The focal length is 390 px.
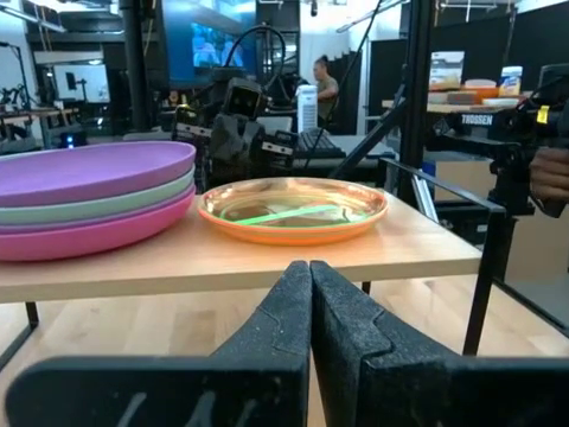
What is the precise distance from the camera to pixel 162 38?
2.949ft

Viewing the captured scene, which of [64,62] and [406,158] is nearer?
[406,158]

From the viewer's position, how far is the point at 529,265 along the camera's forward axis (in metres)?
2.54

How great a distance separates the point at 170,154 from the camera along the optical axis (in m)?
0.36

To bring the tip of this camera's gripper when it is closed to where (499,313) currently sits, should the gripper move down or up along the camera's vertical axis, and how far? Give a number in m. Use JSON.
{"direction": "down", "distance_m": 0.099}

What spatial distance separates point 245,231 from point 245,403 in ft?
0.79

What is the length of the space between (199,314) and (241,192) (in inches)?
6.91

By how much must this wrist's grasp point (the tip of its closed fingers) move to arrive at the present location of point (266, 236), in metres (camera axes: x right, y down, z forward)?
(-0.020, -0.004, 0.161)

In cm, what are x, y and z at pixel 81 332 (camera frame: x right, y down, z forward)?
(-23.0, 13.4, 42.3)

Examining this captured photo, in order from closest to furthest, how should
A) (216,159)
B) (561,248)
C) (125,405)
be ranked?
(125,405), (216,159), (561,248)

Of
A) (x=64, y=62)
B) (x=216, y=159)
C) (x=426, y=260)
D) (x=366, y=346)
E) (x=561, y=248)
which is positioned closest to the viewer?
(x=366, y=346)

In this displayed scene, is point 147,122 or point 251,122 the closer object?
point 251,122

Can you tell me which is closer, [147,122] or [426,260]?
[426,260]

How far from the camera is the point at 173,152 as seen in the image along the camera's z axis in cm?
35.9

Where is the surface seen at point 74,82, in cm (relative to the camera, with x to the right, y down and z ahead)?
(-242.1, -150.6, 432.7)

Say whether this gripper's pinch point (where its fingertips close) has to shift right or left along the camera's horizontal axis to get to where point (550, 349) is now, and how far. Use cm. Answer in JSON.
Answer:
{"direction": "right", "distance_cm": 26.5}

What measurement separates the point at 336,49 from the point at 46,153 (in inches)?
176.56

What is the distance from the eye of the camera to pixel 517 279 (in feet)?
8.36

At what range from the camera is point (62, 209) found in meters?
0.22

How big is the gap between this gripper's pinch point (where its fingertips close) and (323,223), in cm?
21.3

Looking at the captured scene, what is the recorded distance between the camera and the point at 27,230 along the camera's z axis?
0.22 meters

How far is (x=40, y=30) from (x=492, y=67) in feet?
15.06

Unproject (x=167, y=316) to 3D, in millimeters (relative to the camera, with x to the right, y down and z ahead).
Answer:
(-142, 124, 459)

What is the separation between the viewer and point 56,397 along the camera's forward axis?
35mm

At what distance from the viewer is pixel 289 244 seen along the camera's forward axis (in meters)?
0.27

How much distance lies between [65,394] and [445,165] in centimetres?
239.4

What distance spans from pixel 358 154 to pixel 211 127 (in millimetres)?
328
